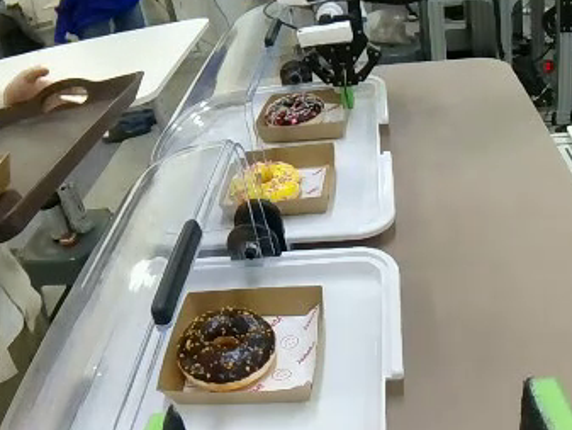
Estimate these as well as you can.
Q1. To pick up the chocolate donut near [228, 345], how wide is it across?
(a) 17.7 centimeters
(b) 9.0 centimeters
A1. (b)

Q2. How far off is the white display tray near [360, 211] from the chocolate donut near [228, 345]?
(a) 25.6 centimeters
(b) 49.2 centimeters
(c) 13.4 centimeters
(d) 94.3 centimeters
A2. (a)

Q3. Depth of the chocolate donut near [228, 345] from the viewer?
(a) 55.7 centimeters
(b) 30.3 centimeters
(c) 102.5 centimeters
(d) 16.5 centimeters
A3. (a)

